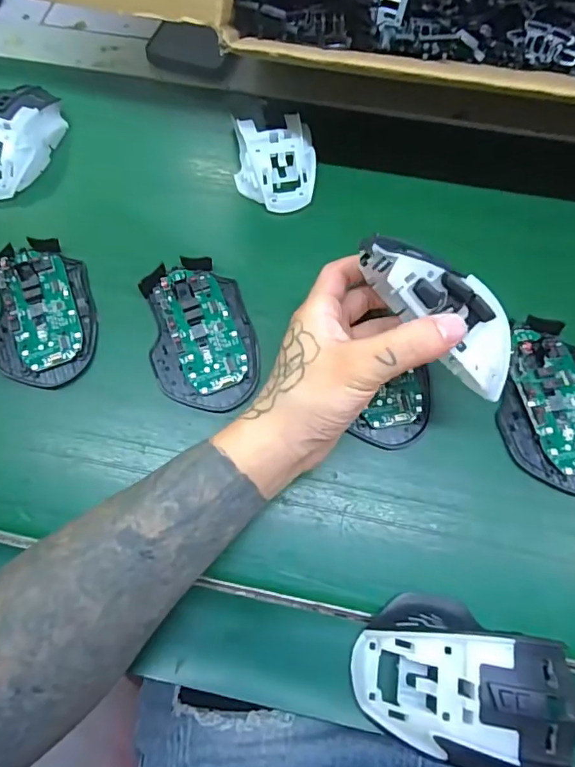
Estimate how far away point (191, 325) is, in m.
0.350
